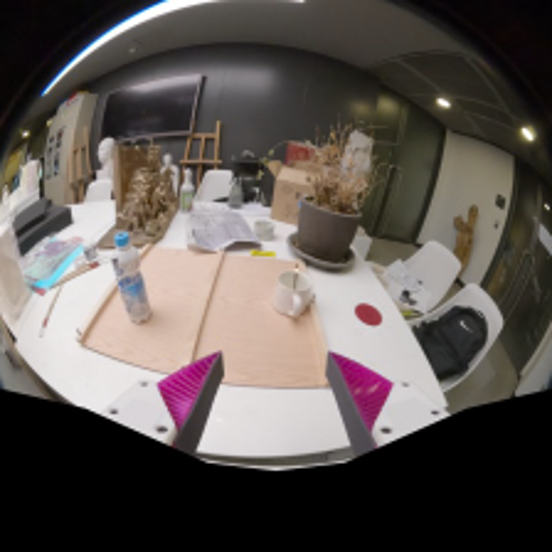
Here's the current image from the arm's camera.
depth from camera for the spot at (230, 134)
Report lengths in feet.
7.1
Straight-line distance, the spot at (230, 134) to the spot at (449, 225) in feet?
12.9
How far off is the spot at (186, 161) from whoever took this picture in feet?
7.2
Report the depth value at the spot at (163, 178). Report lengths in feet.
2.7
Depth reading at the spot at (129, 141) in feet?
6.1
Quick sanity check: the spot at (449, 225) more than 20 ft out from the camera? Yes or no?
No
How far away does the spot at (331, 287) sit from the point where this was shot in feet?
2.2
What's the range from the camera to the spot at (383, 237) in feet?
11.7
